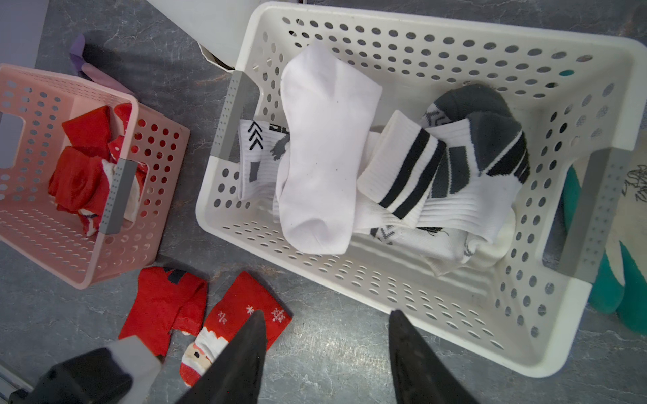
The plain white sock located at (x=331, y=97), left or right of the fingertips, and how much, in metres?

It comes to 0.004 m to the right.

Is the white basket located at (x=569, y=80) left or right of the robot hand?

Right.

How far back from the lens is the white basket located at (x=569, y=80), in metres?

0.174 m.

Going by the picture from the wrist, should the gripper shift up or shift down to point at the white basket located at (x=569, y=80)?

Shift up, then it points at the white basket located at (x=569, y=80).

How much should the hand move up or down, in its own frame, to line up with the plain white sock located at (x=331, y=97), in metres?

Offset is 0.072 m up.

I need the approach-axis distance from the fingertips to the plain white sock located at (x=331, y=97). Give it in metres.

Looks like 0.153 m.

